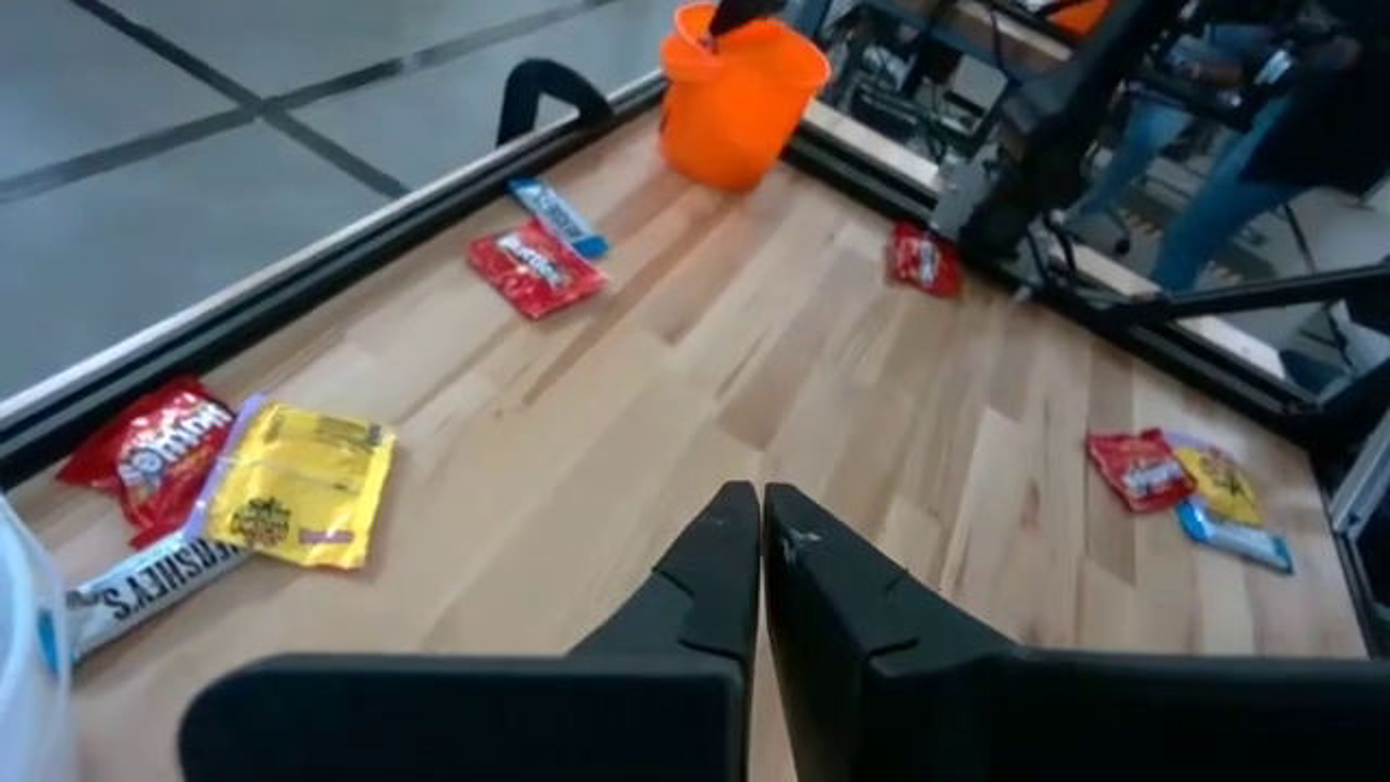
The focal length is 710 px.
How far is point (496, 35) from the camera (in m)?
2.65
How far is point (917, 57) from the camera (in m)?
2.99
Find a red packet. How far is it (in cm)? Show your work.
Position in the image: (1136, 463)
Edge pixels: (1118, 435), (1167, 507)
Size in the image = √((1167 − 1118)² + (507 − 435)²) = 87 px
True size ≈ 6.5 cm
Depth = focal length × true size ÷ size in the image = 710 × 6.5 ÷ 87 = 53.0 cm
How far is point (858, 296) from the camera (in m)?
0.61
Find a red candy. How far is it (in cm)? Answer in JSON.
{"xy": [537, 272], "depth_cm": 49.0}
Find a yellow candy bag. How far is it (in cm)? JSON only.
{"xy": [292, 489], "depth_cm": 33.0}
